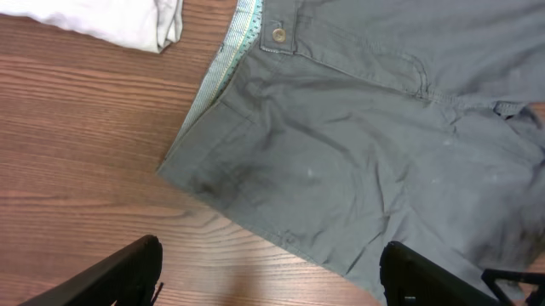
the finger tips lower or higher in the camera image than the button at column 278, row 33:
lower
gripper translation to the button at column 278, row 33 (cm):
1 to the right, 6 up, 28 forward
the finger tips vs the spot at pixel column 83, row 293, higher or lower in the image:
higher
